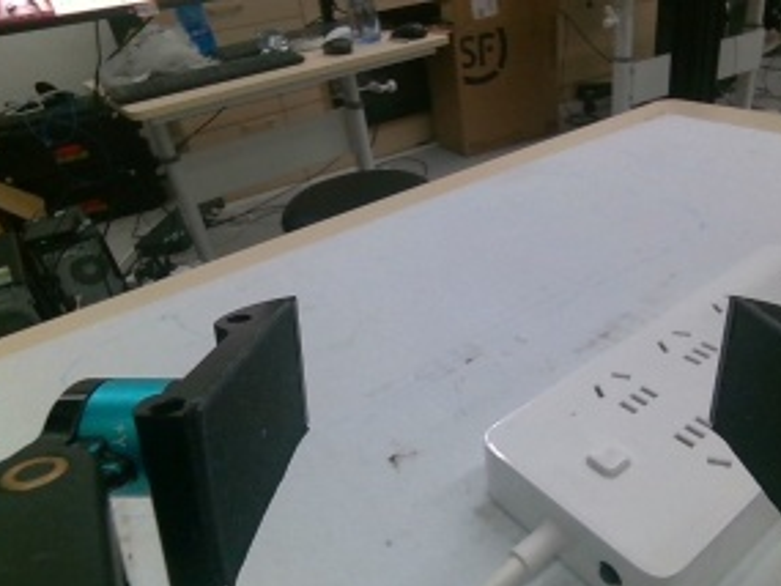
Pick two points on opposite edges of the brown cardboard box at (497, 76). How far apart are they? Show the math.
Real size ≈ 57.7 cm
Edges: (431, 76), (554, 76)
Apparent size = 554 - 431 = 123 px
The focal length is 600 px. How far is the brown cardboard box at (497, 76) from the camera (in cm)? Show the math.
Depth = focal length · real size / apparent size = 600 · 57.7 / 123 = 281.5 cm
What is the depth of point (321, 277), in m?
0.420
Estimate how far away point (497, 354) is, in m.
0.322
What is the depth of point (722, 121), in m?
0.603
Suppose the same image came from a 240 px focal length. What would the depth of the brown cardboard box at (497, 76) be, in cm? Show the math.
Depth = focal length · real size / apparent size = 240 · 57.7 / 123 = 112.6 cm
